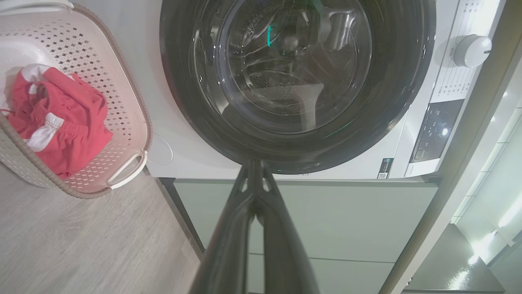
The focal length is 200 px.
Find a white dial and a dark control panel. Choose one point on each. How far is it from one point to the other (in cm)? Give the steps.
White dial: pixel (472, 49), depth ≈ 33.3 cm
Dark control panel: pixel (436, 130), depth ≈ 44.7 cm
Gap in the image plane ≈ 13.6 cm
Depth gap = 44.7 - 33.3 = 11.4 cm
Total distance = √(gap in the image plane² + depth gap²) = √(13.6² + 11.4²) = 17.7 cm
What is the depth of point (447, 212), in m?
0.559
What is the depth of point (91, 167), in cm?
41.7
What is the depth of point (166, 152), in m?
0.580
